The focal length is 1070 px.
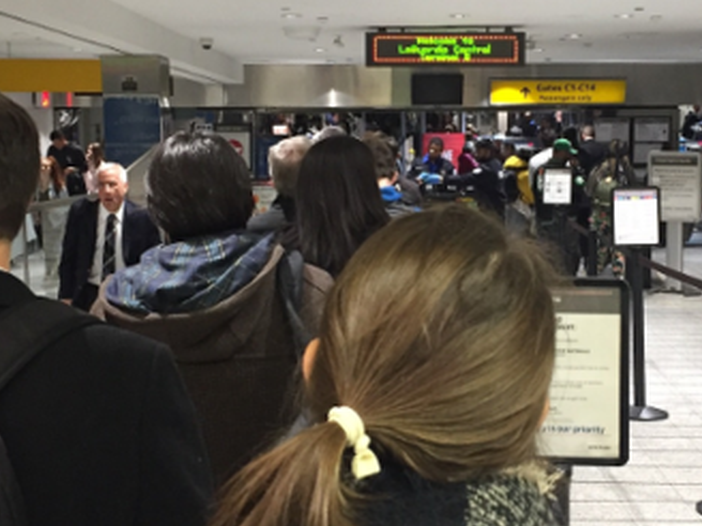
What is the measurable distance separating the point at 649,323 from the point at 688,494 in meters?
4.99

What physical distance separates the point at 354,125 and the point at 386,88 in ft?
8.95

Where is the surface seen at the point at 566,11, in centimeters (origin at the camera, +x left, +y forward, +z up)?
(-234, 1142, 274)

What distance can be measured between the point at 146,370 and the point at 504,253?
58 centimetres

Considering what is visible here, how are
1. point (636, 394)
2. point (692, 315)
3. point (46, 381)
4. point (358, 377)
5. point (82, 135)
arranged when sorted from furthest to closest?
point (82, 135) → point (692, 315) → point (636, 394) → point (46, 381) → point (358, 377)

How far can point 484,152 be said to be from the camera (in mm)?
13768

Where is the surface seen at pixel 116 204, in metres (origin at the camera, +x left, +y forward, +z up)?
(1.22, 5.63, 0.31)

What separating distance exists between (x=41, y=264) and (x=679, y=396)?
15.6 ft

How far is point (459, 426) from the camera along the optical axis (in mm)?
980

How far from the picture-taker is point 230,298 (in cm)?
261

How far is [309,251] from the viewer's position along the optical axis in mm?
3081

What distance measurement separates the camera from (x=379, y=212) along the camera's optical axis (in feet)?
10.2

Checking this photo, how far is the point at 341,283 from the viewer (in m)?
1.08

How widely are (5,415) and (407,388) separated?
1.93 feet

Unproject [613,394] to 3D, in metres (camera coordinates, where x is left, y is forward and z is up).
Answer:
(-0.66, 2.69, -0.33)

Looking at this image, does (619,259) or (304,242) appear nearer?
(304,242)

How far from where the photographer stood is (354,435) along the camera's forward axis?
3.12 ft

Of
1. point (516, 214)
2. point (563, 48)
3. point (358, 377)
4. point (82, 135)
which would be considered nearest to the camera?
point (358, 377)

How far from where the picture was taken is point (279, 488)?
3.06 feet

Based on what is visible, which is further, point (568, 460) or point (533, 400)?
point (568, 460)

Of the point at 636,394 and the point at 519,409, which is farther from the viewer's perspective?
the point at 636,394

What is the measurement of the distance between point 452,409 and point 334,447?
0.40 ft

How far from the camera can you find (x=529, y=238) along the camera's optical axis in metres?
1.25
